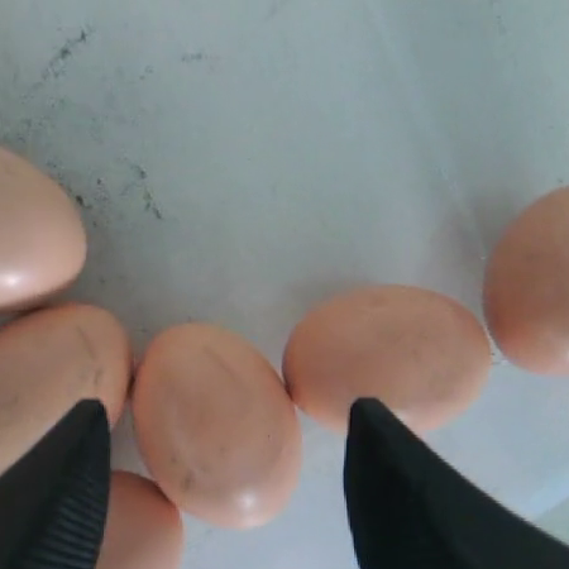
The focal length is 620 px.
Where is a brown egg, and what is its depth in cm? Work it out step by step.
Location: (213, 444)
Endpoints: (216, 326), (216, 525)
Span in the image = 525 - 326 = 199 px
Actual span: about 5.1 cm
Distance from the camera = focal length * actual span / span in the image = 620 * 5.1 / 199 = 15.9 cm
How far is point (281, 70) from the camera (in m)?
0.197
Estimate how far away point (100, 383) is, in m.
0.161
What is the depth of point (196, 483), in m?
0.156
